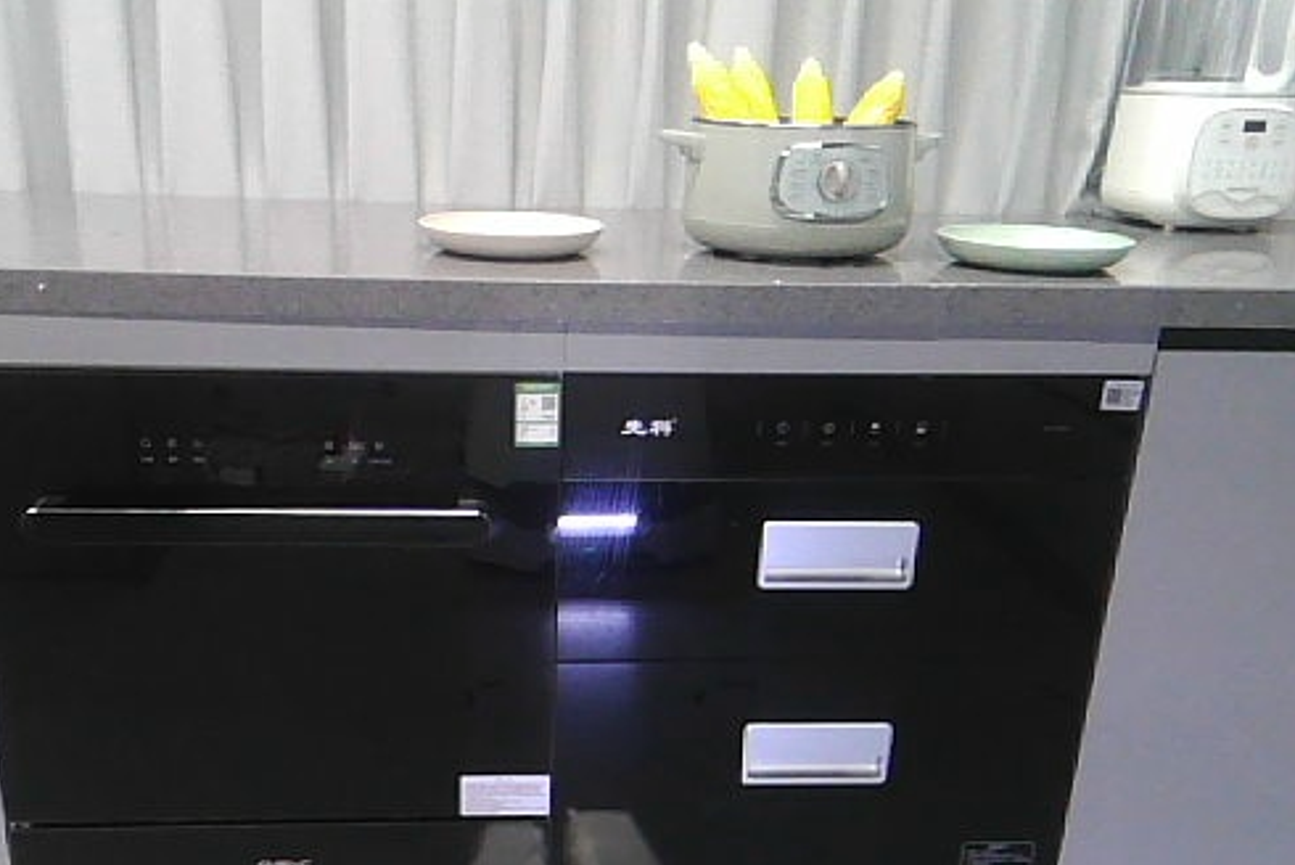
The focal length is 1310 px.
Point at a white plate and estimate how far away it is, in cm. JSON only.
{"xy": [514, 234], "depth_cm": 130.9}
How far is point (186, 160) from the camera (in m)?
1.780
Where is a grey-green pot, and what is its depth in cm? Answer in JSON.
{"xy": [796, 191], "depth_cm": 129.7}
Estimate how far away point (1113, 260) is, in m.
1.310
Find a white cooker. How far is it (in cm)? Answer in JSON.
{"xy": [1201, 144], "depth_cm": 163.1}
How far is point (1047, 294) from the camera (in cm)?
126.0
